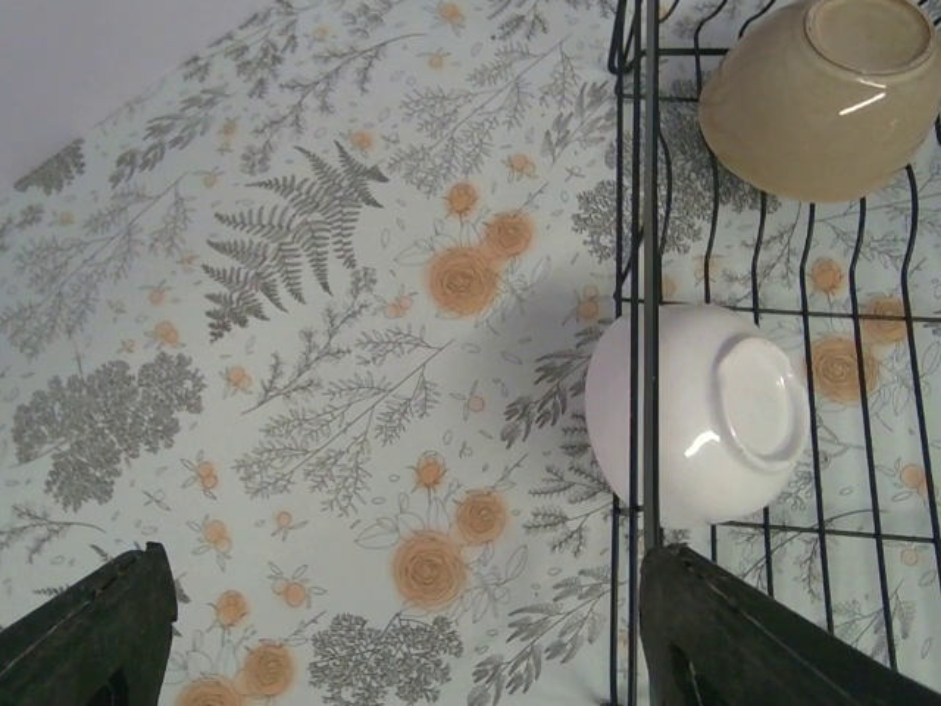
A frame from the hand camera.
1. I'm trying to figure out which is closer to the gripper's fingertips, the white bowl at [732, 396] or the tan bowl at [822, 88]. Which is it?
white bowl
2. Is the rack at [875, 547] within 15cm of the gripper's fingertips by straight-line distance? Answer yes or no.
no
